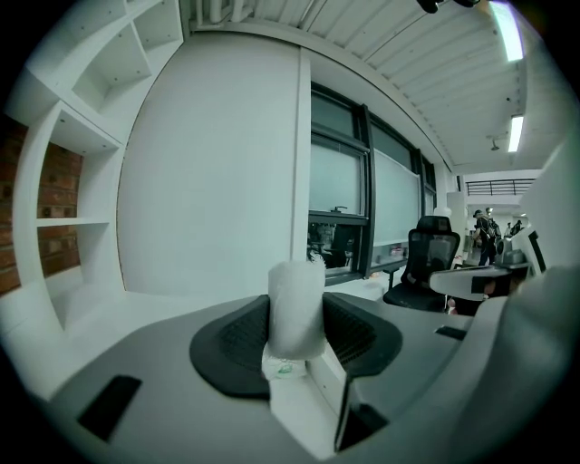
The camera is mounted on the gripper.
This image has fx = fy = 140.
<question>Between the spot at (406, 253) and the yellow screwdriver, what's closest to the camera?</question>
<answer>not in the image</answer>
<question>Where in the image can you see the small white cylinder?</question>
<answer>(296, 306)</answer>
